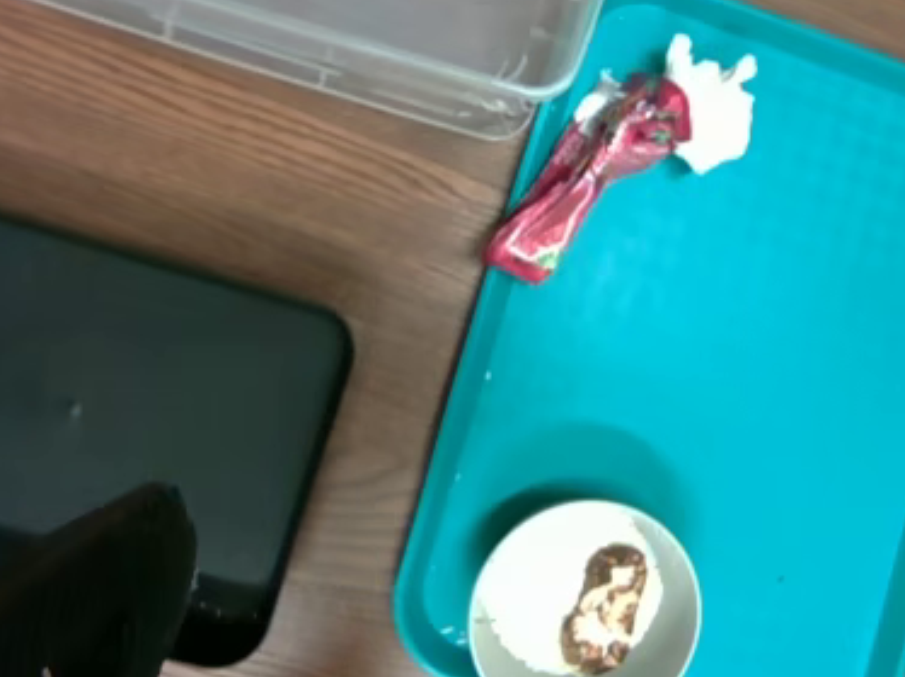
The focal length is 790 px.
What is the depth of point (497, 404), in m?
0.444
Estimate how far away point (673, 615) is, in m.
0.426
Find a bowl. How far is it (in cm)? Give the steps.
Location: (528, 586)
Edges: (475, 591), (698, 591)
Size in the image = 698 - 475 = 223 px
Real size ≈ 12.0 cm
Distance = focal length × real size / size in the image = 790 × 12.0 / 223 = 42.5 cm
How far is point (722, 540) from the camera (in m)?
0.462
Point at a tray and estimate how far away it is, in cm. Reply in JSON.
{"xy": [727, 378], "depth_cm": 46.6}
